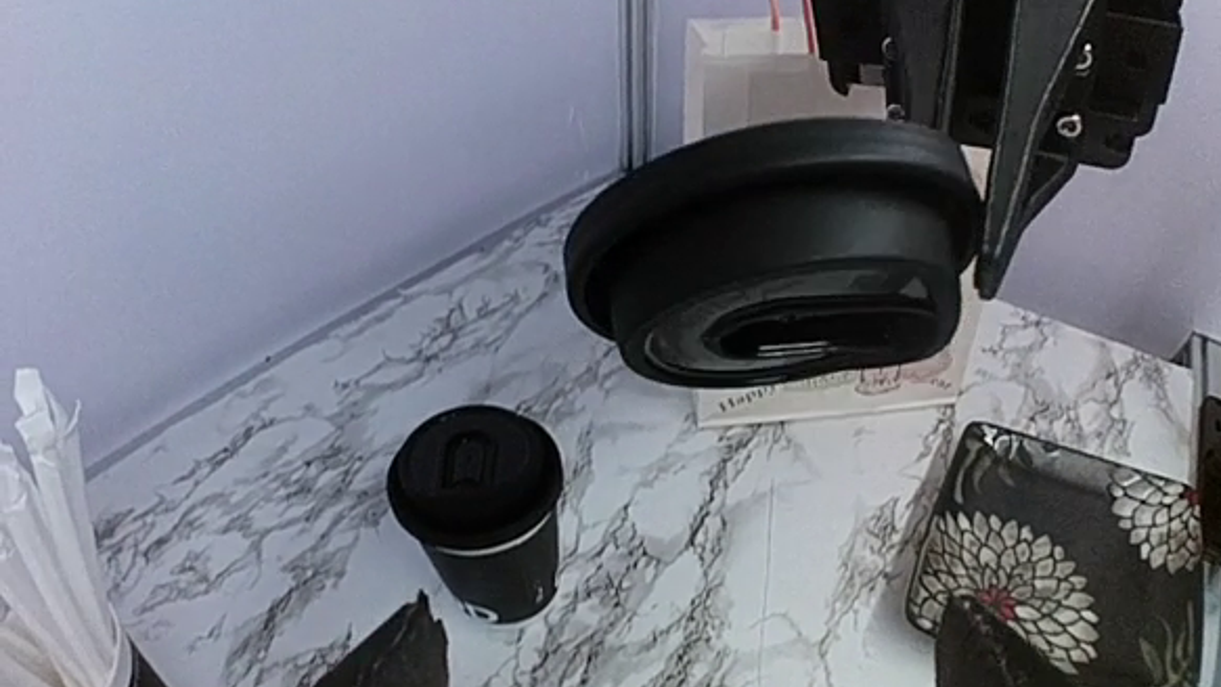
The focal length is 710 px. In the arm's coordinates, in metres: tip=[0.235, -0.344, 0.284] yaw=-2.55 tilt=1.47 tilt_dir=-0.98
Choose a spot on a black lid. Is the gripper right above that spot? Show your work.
Black lid: pixel (476, 476)
Going straight down, the gripper lands: below the picture
Error right in the picture ≈ -0.095 m
Error up in the picture ≈ 0.170 m
Picture right, in the arm's axes = (cos(yaw), sin(yaw)) = (cos(-2.55), sin(-2.55)) = (-0.830, -0.558)
Picture up, in the arm's axes = (-sin(yaw), cos(yaw)) = (0.558, -0.830)
Move = error right × picture right + error up × picture up = -0.095 × (-0.830, -0.558) + 0.170 × (0.558, -0.830) = (0.174, -0.088) m
Goal = tip + move = (0.235, -0.344) + (0.174, -0.088) = (0.409, -0.432) m
Length of the move = √(0.174² + (-0.088)²) = 0.195 m
Lined up (within 0.02 m)? 0.195 ≥ 0.02, so no
